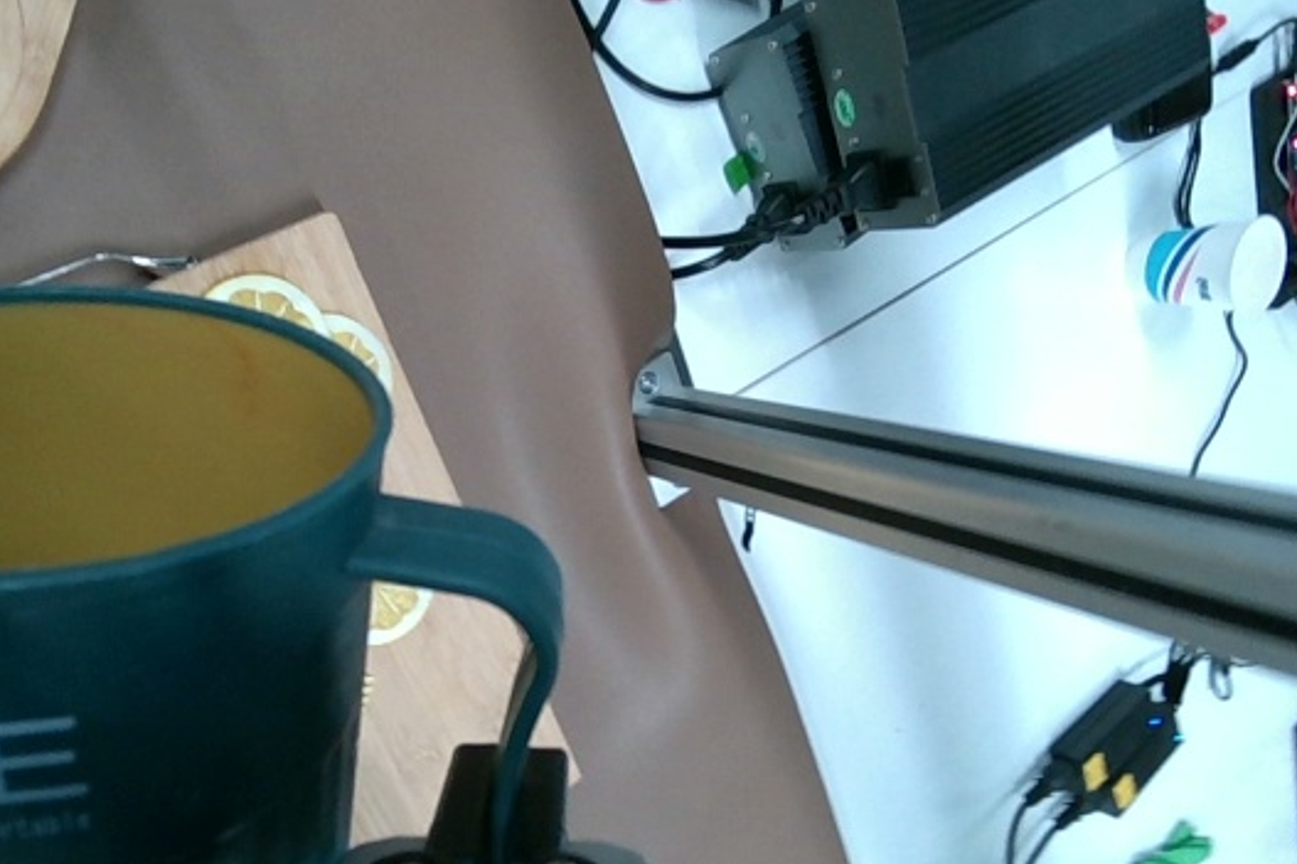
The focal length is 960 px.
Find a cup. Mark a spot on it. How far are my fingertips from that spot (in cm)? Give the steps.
Where the fingertips would meet: at (508, 839), depth ≈ 16.4 cm
Cup: at (1226, 264), depth ≈ 67.1 cm
Ahead = object depth − fingertip depth = 67.1 − 16.4 = 50.7 cm
Right of the fingertips ≈ 47.7 cm
Down from the fingertips ≈ -21.4 cm
Straight-line distance = √(ahead² + right² + down²) = √(50.7² + 47.7² + (-21.4)²) = 72.8 cm
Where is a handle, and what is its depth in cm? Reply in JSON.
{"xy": [481, 555], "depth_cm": 11.4}
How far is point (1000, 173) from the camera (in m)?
0.477
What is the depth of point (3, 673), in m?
0.085
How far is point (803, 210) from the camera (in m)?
0.471
